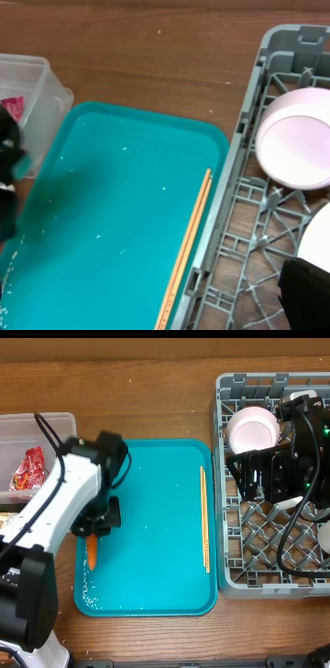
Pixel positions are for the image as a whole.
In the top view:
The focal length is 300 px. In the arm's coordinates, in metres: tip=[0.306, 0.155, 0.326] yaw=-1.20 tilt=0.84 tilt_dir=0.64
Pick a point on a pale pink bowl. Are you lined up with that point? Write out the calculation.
Pale pink bowl: at (312, 138)
Going straight down, the gripper lands at: (210, 277)
Offset right in the picture ≈ 0.122 m
Offset up in the picture ≈ 0.134 m
Picture right, in the arm's axes = (cos(yaw), sin(yaw)) = (cos(-1.20), sin(-1.20)) = (0.362, -0.932)
Picture up, in the arm's axes = (-sin(yaw), cos(yaw)) = (0.932, 0.362)
Move = offset right × picture right + offset up × picture up = 0.122 × (0.362, -0.932) + 0.134 × (0.932, 0.362) = (0.169, -0.065) m
Target = tip + move = (0.306, 0.155) + (0.169, -0.065) = (0.475, 0.090) m
Length of the move = √(0.169² + (-0.065)²) = 0.181 m
Lined up (within 0.02 m)? 0.181 ≥ 0.02, so no
